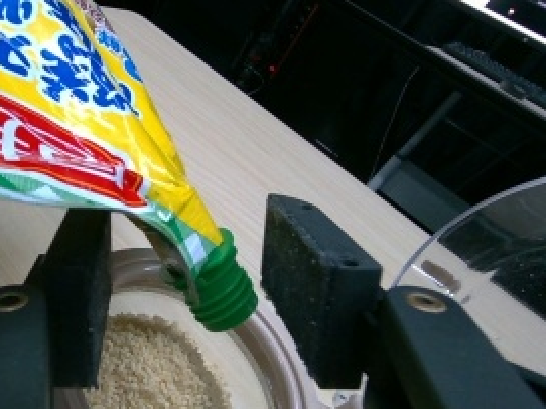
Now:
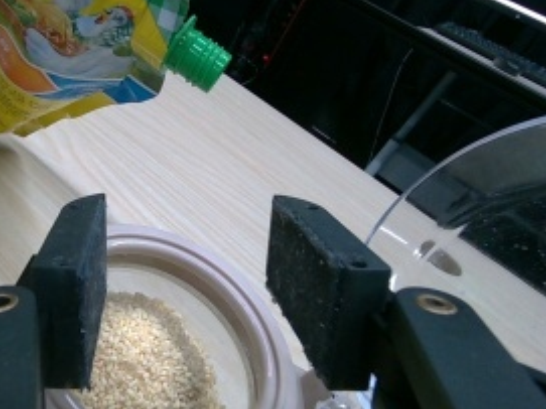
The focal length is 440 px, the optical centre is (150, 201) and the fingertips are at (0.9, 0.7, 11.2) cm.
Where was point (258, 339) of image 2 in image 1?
[285, 375]
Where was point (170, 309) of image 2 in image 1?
[187, 333]
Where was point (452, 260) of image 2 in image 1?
[484, 303]
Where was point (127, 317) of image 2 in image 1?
[148, 343]
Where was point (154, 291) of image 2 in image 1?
[172, 315]
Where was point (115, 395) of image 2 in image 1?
out of view
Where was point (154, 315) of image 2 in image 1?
[174, 341]
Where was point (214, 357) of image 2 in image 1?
[231, 386]
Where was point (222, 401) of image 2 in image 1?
out of view
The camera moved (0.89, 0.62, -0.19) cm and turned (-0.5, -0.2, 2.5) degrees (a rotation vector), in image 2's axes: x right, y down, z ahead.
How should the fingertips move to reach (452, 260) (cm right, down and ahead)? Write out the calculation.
Match in image 1: (484, 303)
Lens distortion: small
Without the rotation = (484, 303) rotated by (0.5, 0.2, -2.5) degrees = (490, 285)
Disparity in x = 490 - 452 = 38 px
Pixels from centre = 490 - 150 = 340 px
Depth = (focal length * move right - pixels from centre * move ahead) / disparity = (440 * 0.89 - 340 * (-0.19)) / 38 = (391.6 - (-64.6)) / 38 = 456.2 / 38 = 12.0 cm
Right of the camera = (x - centre x) * depth / focal length = (452 - 150) * 12.0 / 440 = 8.2 cm
Down from the camera = (y - centre y) * depth / focal length = (260 - 201) * 12.0 / 440 = 1.6 cm
From the fingertips = (right, down, depth) - fingertips = (8.2, 1.6, 12.0) - (0.9, 0.7, 11.2) = (7.3, 0.9, 0.8) cm
Between the fingers? no
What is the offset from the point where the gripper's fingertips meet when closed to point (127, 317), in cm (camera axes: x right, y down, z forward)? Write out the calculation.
Match in image 1: (148, 343)
Lens distortion: small
Without the rotation = (148, 343) rotated by (0.5, 0.2, -2.5) degrees = (156, 339)
Disparity in x = 156 - 127 = 29 px
Pixels from centre = 156 - 150 = 6 px
Depth = (focal length * move right - pixels from centre * move ahead) / disparity = (440 * 0.89 - 6 * (-0.19)) / 29 = (391.6 - (-1.14)) / 29 = 392.74 / 29 = 13.5 cm
Right of the camera = (x - centre x) * depth / focal length = (127 - 150) * 13.5 / 440 = -0.7 cm
Down from the camera = (y - centre y) * depth / focal length = (317 - 201) * 13.5 / 440 = 3.6 cm
From the fingertips = (right, down, depth) - fingertips = (-0.7, 3.6, 13.5) - (0.9, 0.7, 11.2) = (-1.6, 2.9, 2.3) cm
Between the fingers? no
